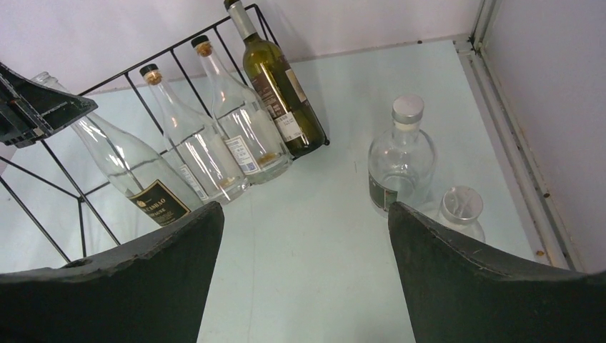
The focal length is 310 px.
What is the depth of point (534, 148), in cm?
56.6
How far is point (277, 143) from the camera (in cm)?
53.2
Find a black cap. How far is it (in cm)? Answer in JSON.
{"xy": [150, 67], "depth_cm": 48.6}
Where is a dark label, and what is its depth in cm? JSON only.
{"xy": [156, 201], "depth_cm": 47.3}
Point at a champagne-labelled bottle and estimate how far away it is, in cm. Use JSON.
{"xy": [135, 169], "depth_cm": 45.2}
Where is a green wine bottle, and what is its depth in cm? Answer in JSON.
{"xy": [270, 73], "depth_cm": 51.9}
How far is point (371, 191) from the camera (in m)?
0.474
